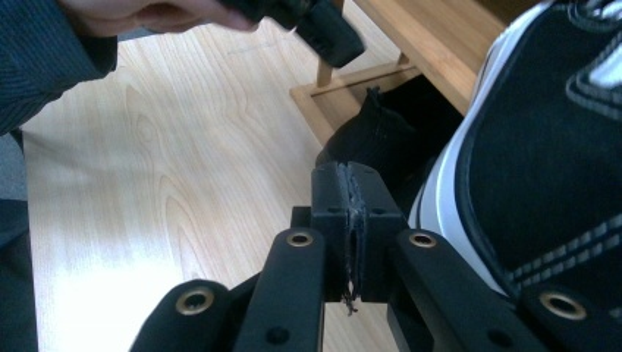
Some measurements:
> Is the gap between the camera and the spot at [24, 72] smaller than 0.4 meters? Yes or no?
yes
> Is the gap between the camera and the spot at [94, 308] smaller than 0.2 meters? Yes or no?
no
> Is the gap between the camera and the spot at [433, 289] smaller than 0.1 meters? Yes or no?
yes
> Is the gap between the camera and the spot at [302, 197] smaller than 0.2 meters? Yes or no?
no
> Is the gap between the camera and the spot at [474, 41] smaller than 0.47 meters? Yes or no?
yes
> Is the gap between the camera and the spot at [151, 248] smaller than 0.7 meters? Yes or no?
yes
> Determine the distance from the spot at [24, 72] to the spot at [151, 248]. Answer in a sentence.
Measured point to point, the spot at [24, 72] and the spot at [151, 248] are 0.17 meters apart.
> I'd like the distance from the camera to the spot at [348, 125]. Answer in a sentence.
The z-distance from the camera to the spot at [348, 125] is 0.29 meters.
